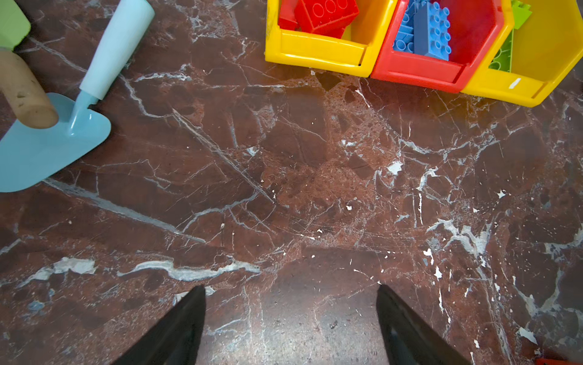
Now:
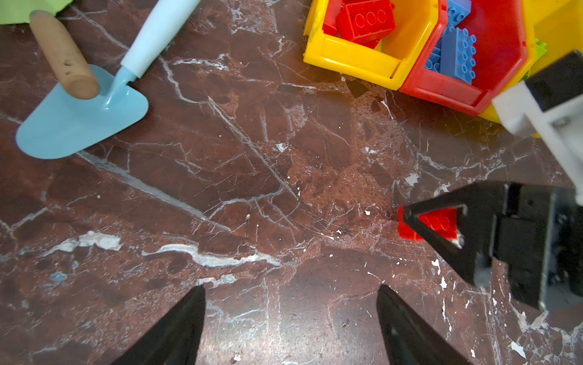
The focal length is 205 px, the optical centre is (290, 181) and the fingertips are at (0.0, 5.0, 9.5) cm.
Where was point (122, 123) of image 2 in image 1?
[86, 146]
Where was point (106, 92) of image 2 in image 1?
[68, 118]
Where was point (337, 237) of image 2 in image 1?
[318, 236]
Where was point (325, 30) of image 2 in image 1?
[281, 26]
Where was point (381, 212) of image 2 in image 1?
[364, 205]
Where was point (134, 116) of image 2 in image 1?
[97, 138]
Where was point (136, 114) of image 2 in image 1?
[100, 136]
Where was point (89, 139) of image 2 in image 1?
[54, 165]
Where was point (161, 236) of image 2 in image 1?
[135, 255]
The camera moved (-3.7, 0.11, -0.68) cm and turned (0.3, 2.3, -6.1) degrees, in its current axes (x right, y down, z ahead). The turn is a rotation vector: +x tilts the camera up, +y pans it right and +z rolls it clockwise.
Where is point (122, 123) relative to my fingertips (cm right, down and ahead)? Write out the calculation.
Match in image 1: (86, 146)
Lens distortion: small
Without the rotation = (86, 146) rotated by (-0.3, -2.3, 6.1) degrees = (74, 123)
Parallax in x = 74 − 122 = -48 px
Pixels from centre = 74 − 290 = -216 px
Depth = (focal length × move right − pixels from centre × move ahead) ÷ parallax = (205 × (-3.7) − (-216) × (-0.68)) ÷ (-48) = (-758.5 − 146.88) ÷ (-48) = -905.38 ÷ (-48) = 18.9 cm
Right of the camera ≈ -15.5 cm
Down from the camera ≈ -5.0 cm
Offset = (right, down, depth) − fingertips = (-15.5, -5.0, 18.9) − (0.0, 5.0, 9.5) = (-15.5, -10.0, 9.4) cm
Between the fingers? no
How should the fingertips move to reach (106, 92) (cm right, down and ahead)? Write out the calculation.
Match in image 1: (68, 118)
Lens distortion: small
Without the rotation = (68, 118) rotated by (-0.3, -2.3, 6.1) degrees = (58, 92)
Parallax in x = 58 − 106 = -48 px
Pixels from centre = 58 − 290 = -232 px
Depth = (focal length × move right − pixels from centre × move ahead) ÷ parallax = (205 × (-3.7) − (-232) × (-0.68)) ÷ (-48) = (-758.5 − 157.76) ÷ (-48) = -916.26 ÷ (-48) = 19.1 cm
Right of the camera ≈ -17.2 cm
Down from the camera ≈ -7.8 cm
Offset = (right, down, depth) − fingertips = (-17.2, -7.8, 19.1) − (0.0, 5.0, 9.5) = (-17.2, -12.8, 9.6) cm
Between the fingers? no
